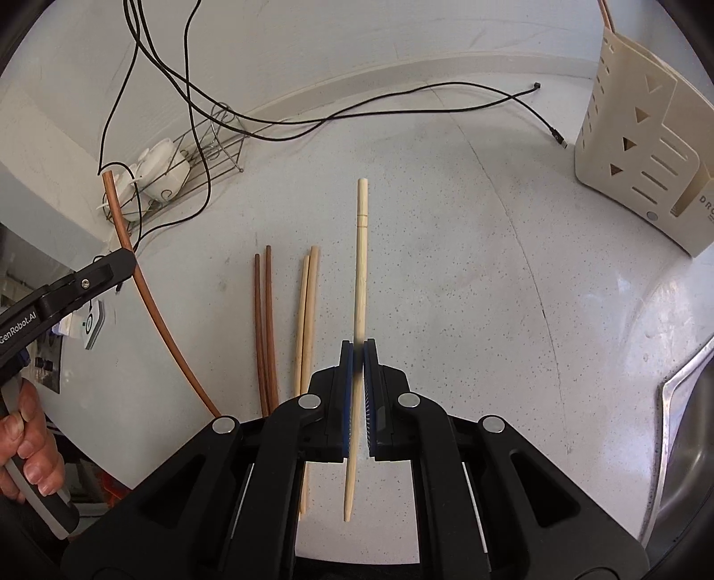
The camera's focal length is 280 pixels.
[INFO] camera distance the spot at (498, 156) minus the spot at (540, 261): 0.05 m
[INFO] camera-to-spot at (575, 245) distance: 0.19 m
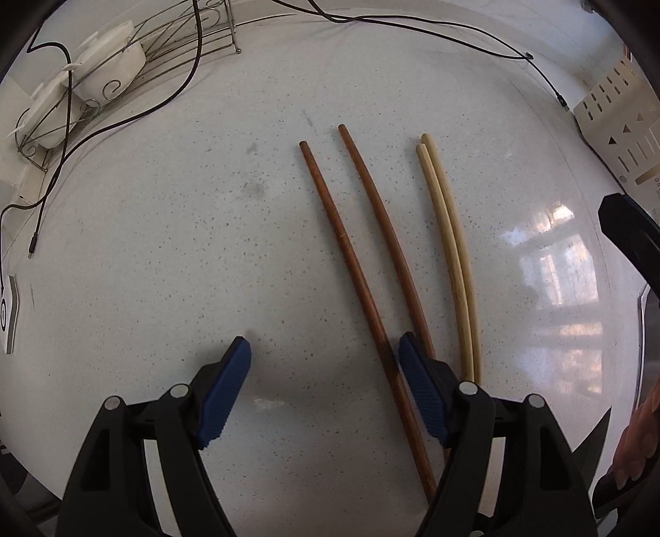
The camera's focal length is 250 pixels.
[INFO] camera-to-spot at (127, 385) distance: 0.12 m
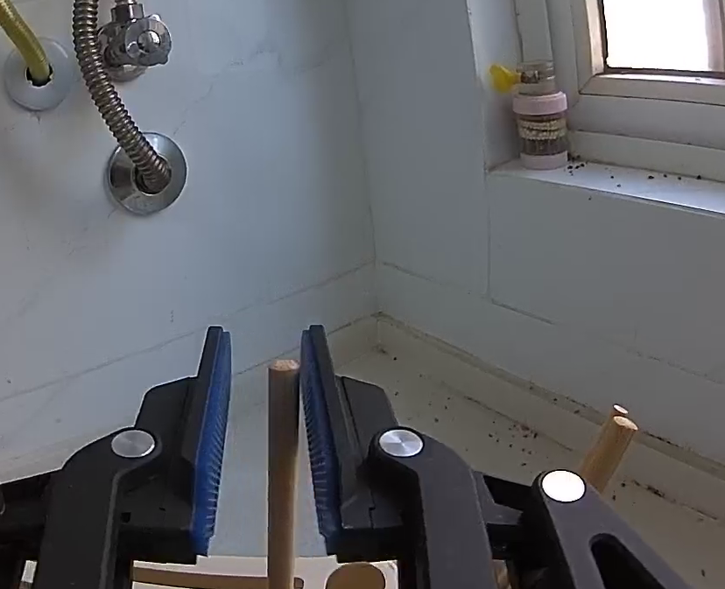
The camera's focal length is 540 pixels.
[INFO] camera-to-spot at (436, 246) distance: 0.51 m
